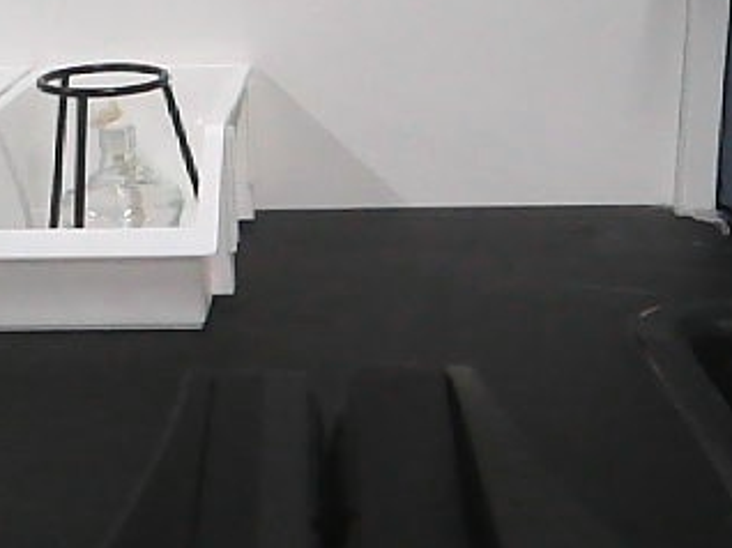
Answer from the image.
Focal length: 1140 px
1. Estimate how far from the lens the spot at pixel <318, 233> is. (in cm) Reply in plain English.
Maybe 80.8 cm.
2. Would you say the spot at pixel <650, 47> sits under 40 cm away from the camera? Answer yes or no.
no
3. Which has the larger distance to the camera, the spot at pixel <242, 157> or the spot at pixel <180, 381>? Reply in plain English.
I think the spot at pixel <242, 157>.
4. What is the distance between the camera and the spot at pixel <378, 141>, in cm? Reply in plain English.
Maybe 84.4 cm.
5. The spot at pixel <532, 369> is how far from the camera, in cm? Reply in plain English.
The spot at pixel <532, 369> sits about 61.1 cm away.
